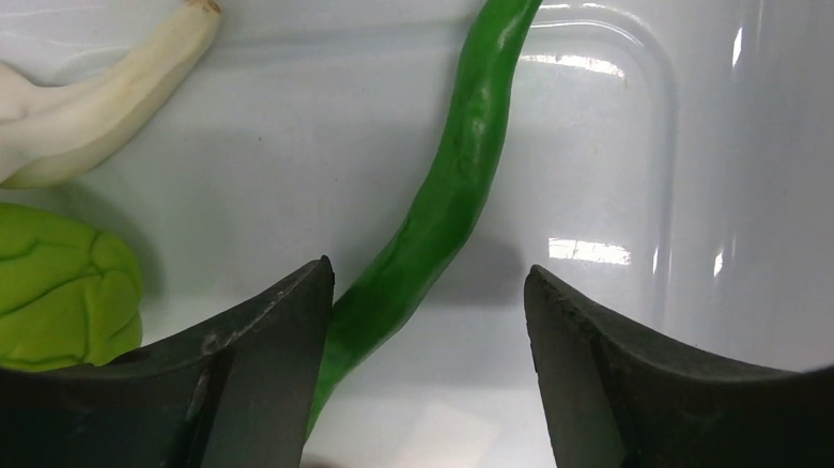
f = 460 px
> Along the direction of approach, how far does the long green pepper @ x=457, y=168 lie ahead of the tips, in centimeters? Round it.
Around 1 centimeter to go.
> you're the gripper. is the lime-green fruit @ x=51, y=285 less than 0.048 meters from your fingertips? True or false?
false
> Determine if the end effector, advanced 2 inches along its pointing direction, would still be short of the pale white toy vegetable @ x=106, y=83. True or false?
false
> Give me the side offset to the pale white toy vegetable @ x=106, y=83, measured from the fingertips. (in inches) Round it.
Should be 4 inches left.
